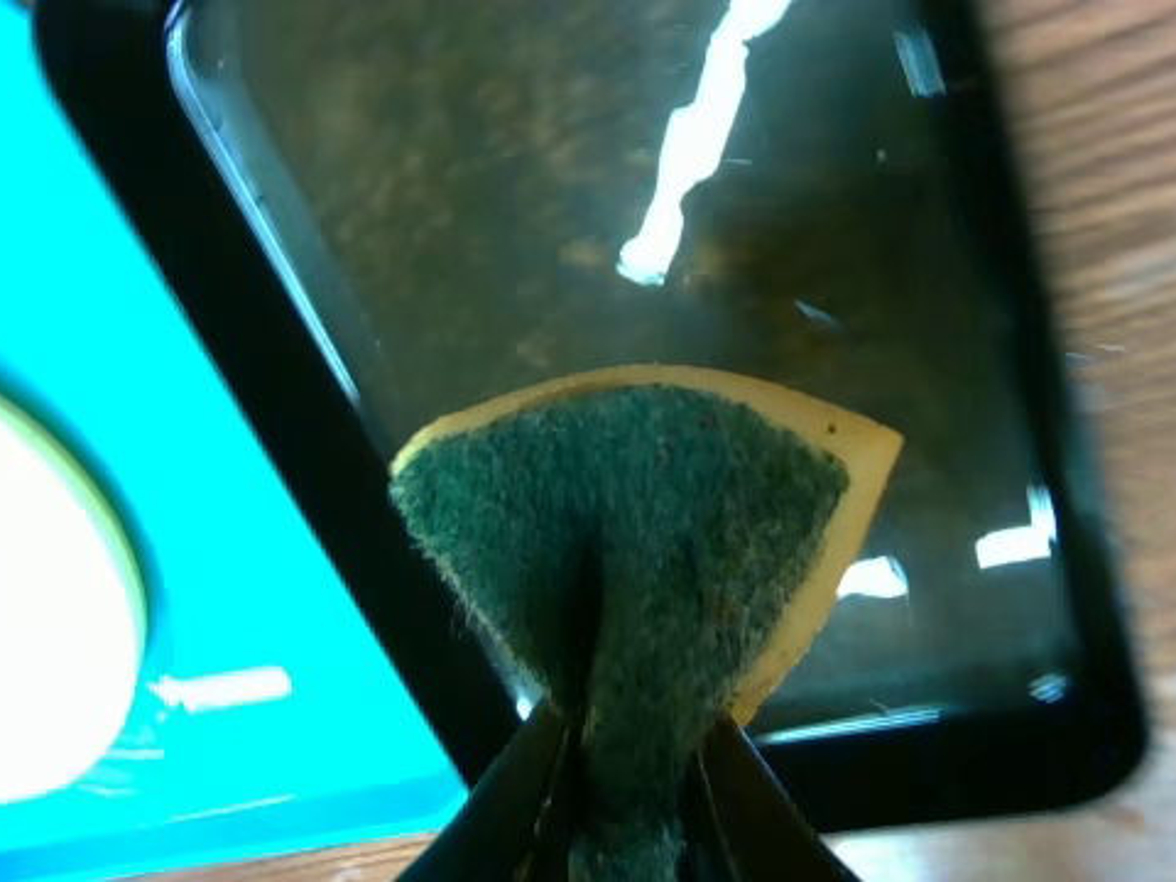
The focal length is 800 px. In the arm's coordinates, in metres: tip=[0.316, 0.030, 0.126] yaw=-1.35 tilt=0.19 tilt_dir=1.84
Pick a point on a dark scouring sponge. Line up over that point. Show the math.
Dark scouring sponge: at (665, 488)
Going straight down, the gripper lands at: (625, 729)
Error right in the picture ≈ 0.004 m
Error up in the picture ≈ 0.031 m
Picture right, in the arm's axes = (cos(yaw), sin(yaw)) = (cos(-1.35), sin(-1.35)) = (0.219, -0.976)
Picture up, in the arm's axes = (-sin(yaw), cos(yaw)) = (0.976, 0.219)
Move = error right × picture right + error up × picture up = 0.004 × (0.219, -0.976) + 0.031 × (0.976, 0.219) = (0.031, 0.003) m
New position = tip + move = (0.316, 0.030) + (0.031, 0.003) = (0.347, 0.033) m
Length of the move = √(0.031² + 0.003²) = 0.031 m
Lined up to begin with (within 0.02 m)? 0.031 ≥ 0.02, so no
